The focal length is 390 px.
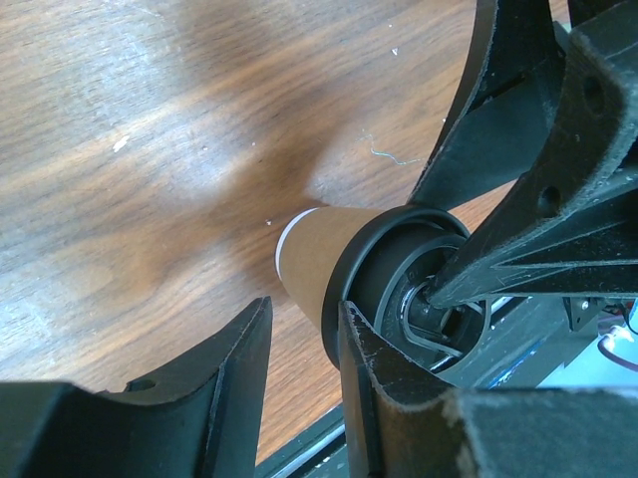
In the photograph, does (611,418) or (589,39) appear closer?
(611,418)

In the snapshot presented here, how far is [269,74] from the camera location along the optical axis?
216mm

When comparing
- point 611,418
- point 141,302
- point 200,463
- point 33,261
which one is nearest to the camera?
point 611,418

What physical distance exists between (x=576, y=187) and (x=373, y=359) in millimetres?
63

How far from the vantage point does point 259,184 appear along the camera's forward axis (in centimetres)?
22.8

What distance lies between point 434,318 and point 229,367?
11.6cm

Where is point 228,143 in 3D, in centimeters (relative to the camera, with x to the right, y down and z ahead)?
(-5.3, -5.4, 21.4)

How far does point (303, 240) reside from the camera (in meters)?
0.21

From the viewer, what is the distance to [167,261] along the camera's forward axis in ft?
0.70

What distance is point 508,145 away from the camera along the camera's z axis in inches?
6.39

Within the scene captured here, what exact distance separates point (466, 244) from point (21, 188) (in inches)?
7.65

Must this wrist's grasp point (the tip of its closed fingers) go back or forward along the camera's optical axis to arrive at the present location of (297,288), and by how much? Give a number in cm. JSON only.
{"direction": "forward", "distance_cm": 5.1}

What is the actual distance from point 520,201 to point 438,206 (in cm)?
7.5

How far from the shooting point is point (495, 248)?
12.6 cm

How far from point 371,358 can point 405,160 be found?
0.681 ft

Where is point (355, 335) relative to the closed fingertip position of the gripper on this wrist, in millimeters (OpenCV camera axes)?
(16, 0, -44)

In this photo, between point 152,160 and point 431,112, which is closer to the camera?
point 152,160

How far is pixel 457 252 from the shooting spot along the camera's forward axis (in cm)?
14.7

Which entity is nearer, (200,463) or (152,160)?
(200,463)

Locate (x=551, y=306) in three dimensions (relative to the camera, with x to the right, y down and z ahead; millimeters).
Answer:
(237, 67, 404)

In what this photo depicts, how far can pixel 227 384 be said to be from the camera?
0.08 m

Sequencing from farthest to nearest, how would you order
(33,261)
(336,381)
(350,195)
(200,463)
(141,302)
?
(336,381) → (350,195) → (141,302) → (33,261) → (200,463)

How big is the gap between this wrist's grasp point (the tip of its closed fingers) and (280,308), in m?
0.11

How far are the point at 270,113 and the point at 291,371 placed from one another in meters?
0.17

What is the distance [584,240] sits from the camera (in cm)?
12.7

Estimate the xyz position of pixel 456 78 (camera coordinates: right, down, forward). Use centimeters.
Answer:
(9.4, -11.9, 27.9)

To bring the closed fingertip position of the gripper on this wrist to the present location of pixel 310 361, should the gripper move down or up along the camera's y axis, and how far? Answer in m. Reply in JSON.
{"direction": "down", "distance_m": 0.060}
